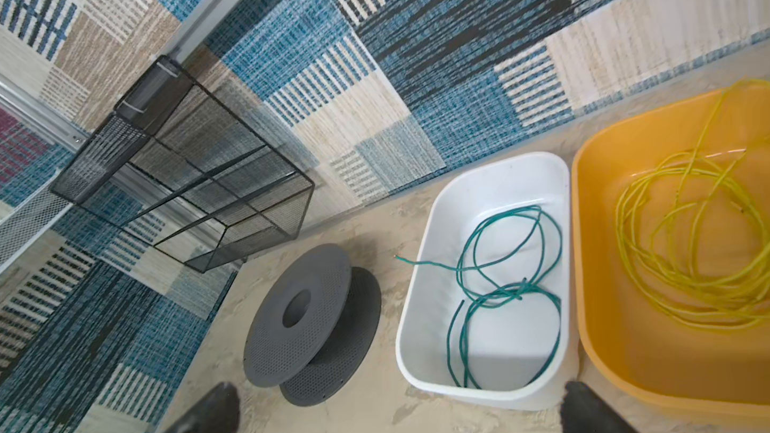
<question>If you want to line up with the white bin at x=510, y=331, is it a left or a right move?</question>
<answer>Right.</answer>
<question>State the distance between the gripper fingertips and the orange plastic tub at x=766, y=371. Spell it out.</question>
<answer>Twenty-eight centimetres.</answer>
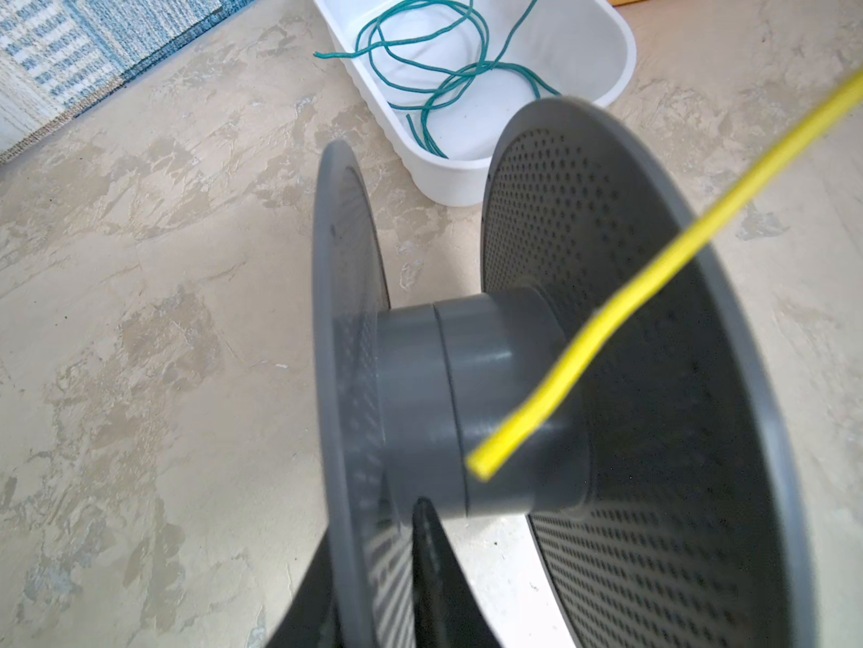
<question>If you want to line up with the white bin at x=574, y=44, is it a left or a right move?</question>
<answer>Right.</answer>
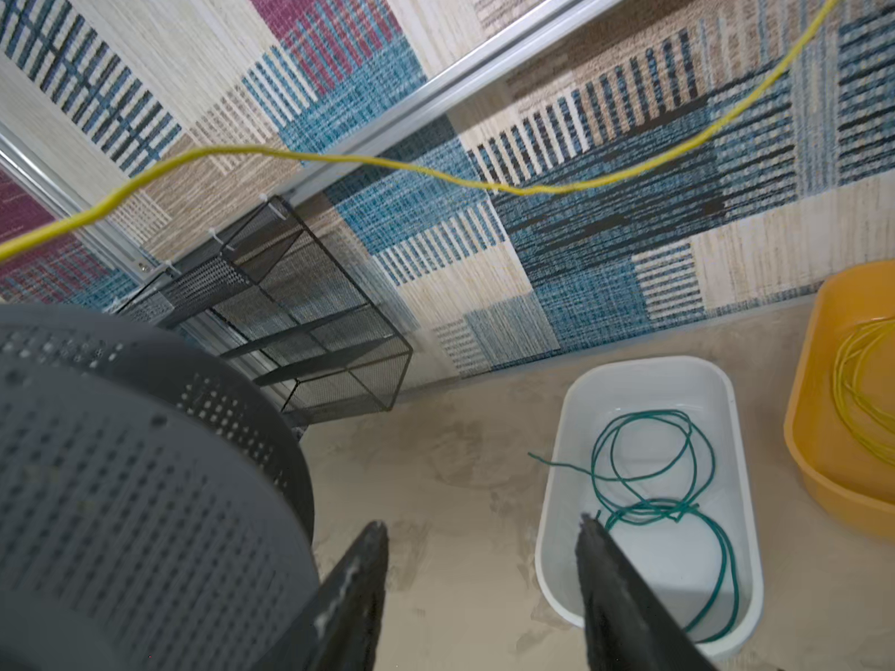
<question>If you want to line up with the orange bin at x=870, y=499, is it a left or a right move?</question>
<answer>Right.</answer>
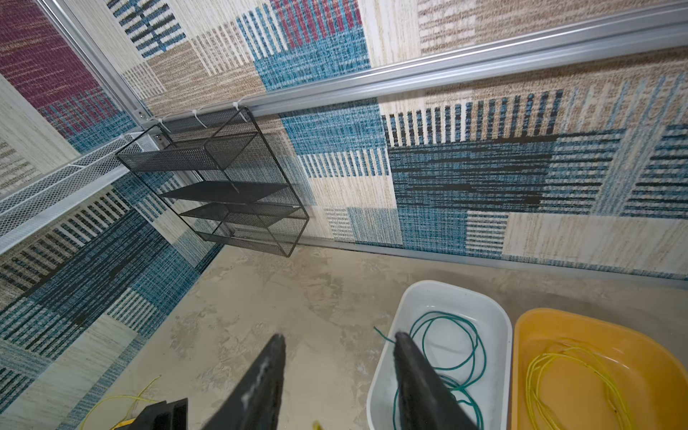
<question>If you want to line up with the white bin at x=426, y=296, is it a left or a right move?</question>
<answer>Right.</answer>
